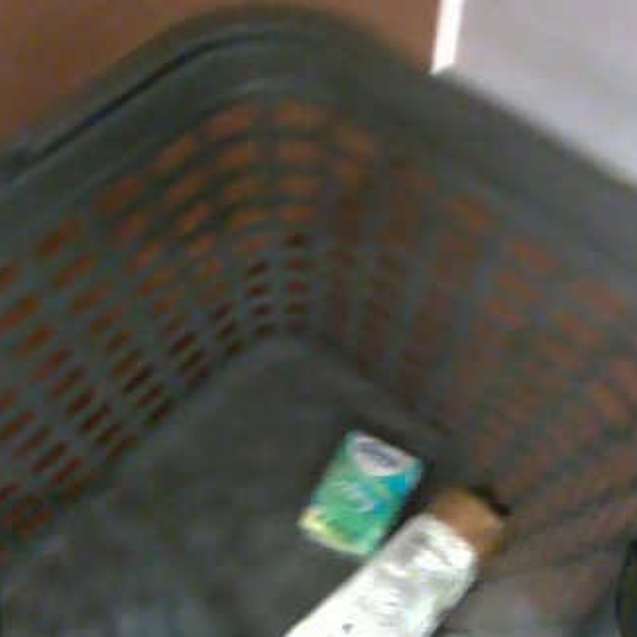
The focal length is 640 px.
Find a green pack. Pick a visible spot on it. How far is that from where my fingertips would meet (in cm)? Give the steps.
Where the fingertips would meet: pixel (306, 581), depth ≈ 9.5 cm
Green pack: pixel (370, 482), depth ≈ 41.2 cm
Forward = object depth − fingertip depth = 41.2 − 9.5 = 31.7 cm
Right of the fingertips ≈ 3.8 cm
Down from the fingertips ≈ 4.8 cm
Total distance = √(forward² + right² + down²) = √(31.7² + 3.8² + 4.8²) = 32.3 cm
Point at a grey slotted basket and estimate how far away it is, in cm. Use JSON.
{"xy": [282, 256], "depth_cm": 41.5}
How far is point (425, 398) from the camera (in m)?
0.423
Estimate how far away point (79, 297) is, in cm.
32.1
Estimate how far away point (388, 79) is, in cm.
27.9
